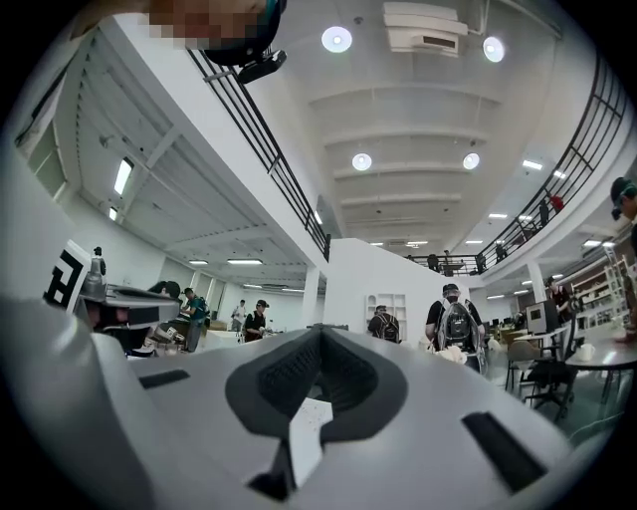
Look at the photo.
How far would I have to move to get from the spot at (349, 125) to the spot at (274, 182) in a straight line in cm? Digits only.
381
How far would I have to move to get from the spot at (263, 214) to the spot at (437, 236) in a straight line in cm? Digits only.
984
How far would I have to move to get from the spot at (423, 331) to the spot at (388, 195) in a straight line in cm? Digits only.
550
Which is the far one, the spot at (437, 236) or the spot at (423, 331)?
spot at (437, 236)
